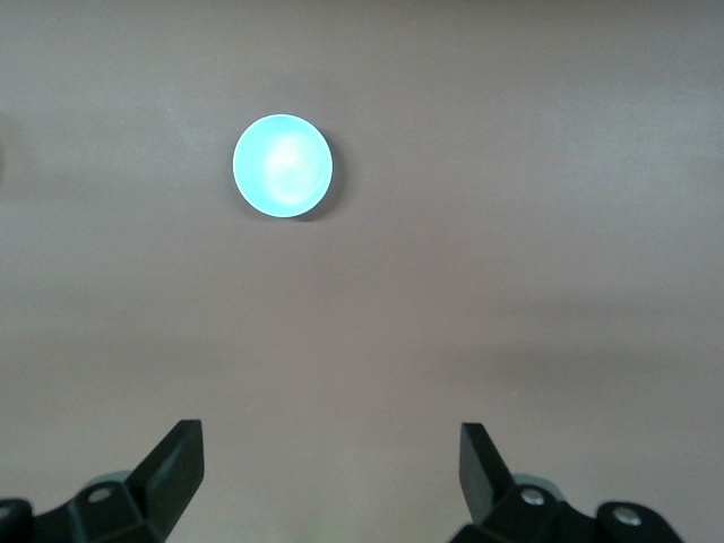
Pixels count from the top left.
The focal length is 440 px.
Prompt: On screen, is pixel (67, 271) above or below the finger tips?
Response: In the image, pixel (67, 271) is above the finger tips.

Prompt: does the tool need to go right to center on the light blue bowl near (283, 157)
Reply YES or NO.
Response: NO

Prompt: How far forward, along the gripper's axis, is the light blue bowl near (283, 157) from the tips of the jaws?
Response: 0.411 metres more.

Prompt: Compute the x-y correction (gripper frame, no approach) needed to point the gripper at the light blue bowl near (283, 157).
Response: It's 0.088 metres left and 0.159 metres up.

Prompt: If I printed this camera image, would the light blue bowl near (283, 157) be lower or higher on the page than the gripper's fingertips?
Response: The light blue bowl near (283, 157) is higher in the camera image.

